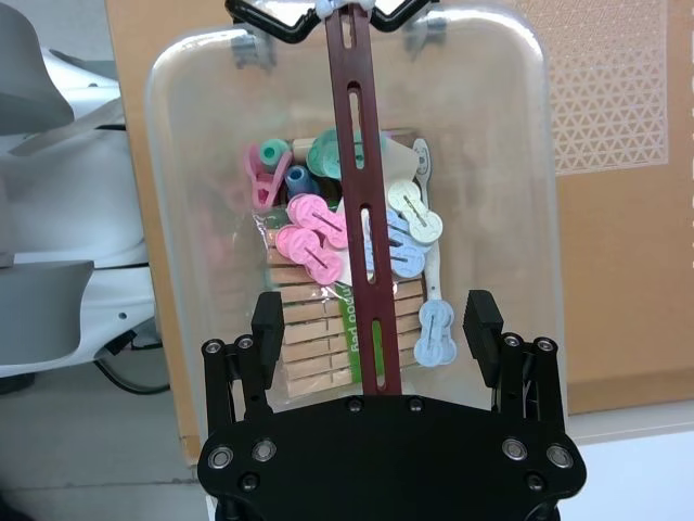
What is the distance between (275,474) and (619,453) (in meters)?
0.387

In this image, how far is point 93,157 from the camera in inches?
18.75

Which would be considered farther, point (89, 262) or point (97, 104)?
point (97, 104)

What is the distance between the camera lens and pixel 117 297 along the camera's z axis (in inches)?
19.87

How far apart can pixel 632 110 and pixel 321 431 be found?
39.6 cm

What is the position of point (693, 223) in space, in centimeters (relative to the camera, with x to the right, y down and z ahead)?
(31.2, -3.4, 37.7)

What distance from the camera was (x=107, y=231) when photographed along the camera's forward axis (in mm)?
486

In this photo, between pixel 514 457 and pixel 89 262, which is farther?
pixel 89 262

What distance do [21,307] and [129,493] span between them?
785 millimetres

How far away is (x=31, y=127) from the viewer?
14.58 inches

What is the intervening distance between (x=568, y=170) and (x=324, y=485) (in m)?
0.357

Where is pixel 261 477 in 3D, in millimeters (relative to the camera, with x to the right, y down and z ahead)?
(-20, 53, 104)

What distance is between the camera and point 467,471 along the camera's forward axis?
4.11 inches

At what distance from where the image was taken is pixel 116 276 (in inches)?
19.74

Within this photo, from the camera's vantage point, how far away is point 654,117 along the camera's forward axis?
0.364 meters

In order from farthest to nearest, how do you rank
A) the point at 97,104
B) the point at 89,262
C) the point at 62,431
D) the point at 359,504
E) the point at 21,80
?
1. the point at 62,431
2. the point at 97,104
3. the point at 89,262
4. the point at 21,80
5. the point at 359,504

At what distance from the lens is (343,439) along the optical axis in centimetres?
11.3

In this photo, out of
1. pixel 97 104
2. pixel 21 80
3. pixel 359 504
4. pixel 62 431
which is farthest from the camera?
pixel 62 431

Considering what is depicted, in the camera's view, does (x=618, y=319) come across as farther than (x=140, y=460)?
No

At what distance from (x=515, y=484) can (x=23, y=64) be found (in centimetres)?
41.8

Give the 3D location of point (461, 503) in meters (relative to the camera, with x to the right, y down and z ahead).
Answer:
(0.027, 0.056, 0.098)

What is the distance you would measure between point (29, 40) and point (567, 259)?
48.9cm

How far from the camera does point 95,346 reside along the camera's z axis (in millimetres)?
643
